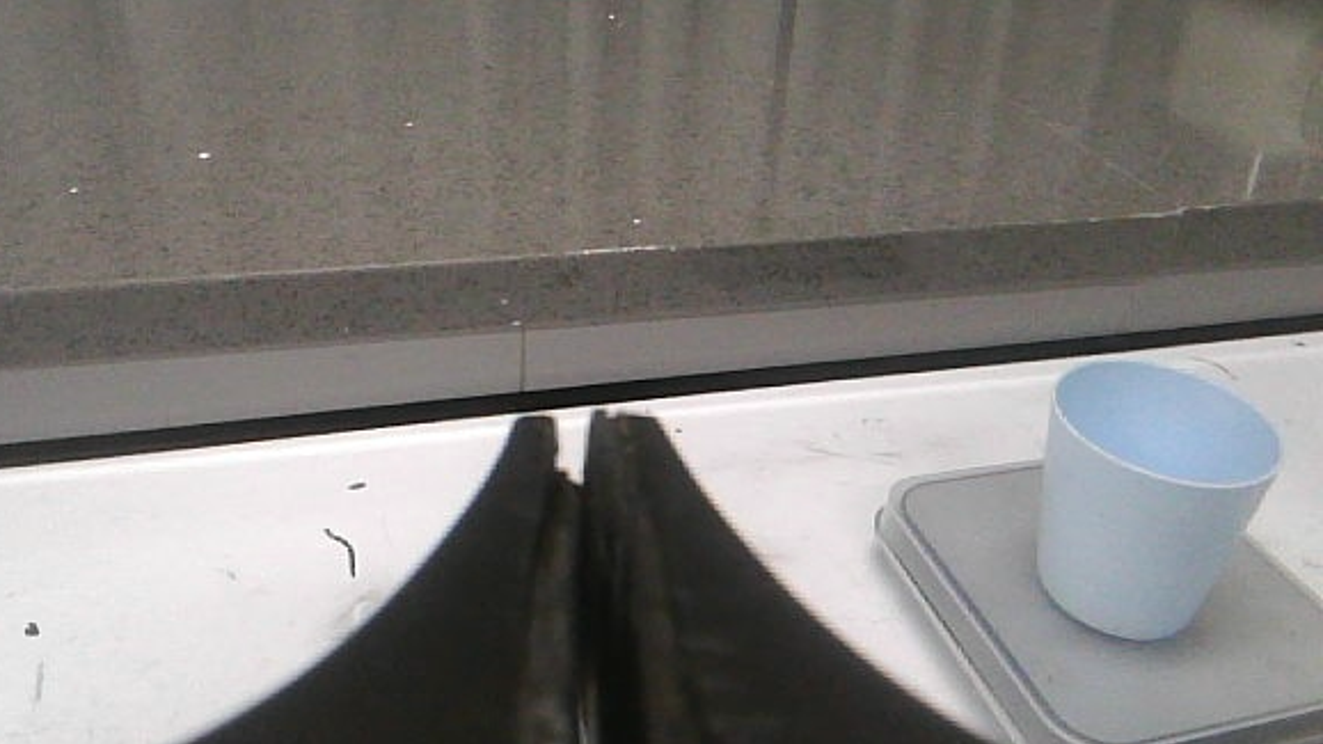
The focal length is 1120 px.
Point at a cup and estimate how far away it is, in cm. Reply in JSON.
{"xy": [1152, 500], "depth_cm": 37.8}
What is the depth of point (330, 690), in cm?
6.8
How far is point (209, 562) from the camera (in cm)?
49.4
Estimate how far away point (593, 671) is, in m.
0.095
